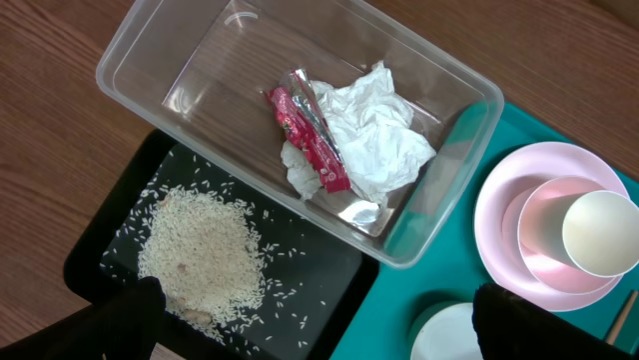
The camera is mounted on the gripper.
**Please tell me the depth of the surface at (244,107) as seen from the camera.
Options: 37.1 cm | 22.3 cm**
37.1 cm

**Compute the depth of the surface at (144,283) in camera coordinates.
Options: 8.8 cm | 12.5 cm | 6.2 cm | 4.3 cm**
8.8 cm

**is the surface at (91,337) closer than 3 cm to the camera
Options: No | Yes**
No

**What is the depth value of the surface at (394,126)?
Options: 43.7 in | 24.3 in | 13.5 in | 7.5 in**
13.5 in

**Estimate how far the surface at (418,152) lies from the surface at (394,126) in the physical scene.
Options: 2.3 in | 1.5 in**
1.5 in

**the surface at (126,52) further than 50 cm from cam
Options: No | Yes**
No

